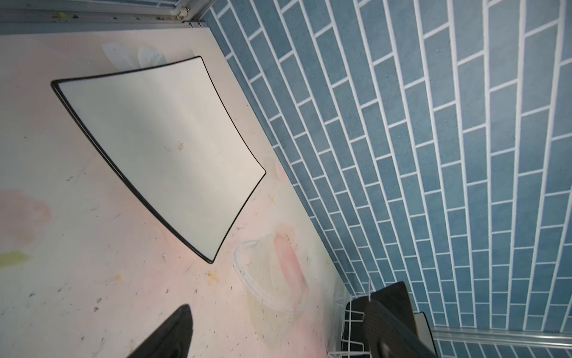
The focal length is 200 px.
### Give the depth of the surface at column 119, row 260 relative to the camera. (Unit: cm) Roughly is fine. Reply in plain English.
20cm, roughly.

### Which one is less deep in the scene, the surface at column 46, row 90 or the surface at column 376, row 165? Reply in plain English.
The surface at column 46, row 90 sits closer.

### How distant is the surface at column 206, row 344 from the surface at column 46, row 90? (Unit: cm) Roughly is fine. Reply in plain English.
It's about 30cm.

